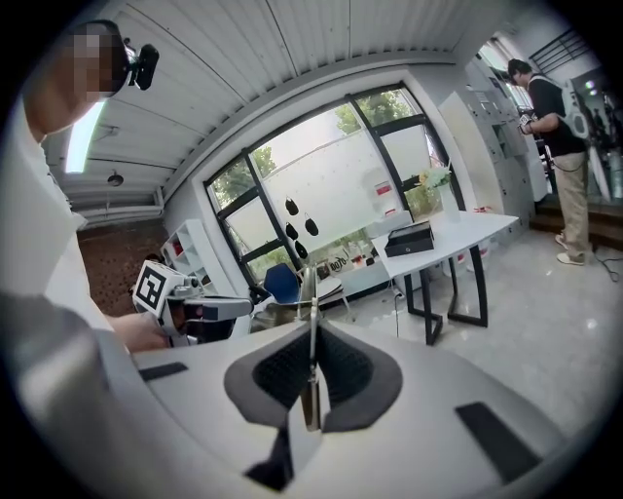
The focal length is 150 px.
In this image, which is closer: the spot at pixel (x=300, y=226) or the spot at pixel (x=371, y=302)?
The spot at pixel (x=371, y=302).
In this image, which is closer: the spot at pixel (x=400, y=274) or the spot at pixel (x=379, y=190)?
The spot at pixel (x=400, y=274).
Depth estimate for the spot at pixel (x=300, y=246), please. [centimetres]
212 centimetres.
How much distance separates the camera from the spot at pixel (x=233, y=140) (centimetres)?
160 centimetres.
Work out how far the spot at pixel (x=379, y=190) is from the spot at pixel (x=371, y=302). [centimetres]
123 centimetres.
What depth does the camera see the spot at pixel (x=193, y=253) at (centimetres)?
173 centimetres.
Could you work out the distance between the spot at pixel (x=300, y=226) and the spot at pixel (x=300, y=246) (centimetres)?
28 centimetres.
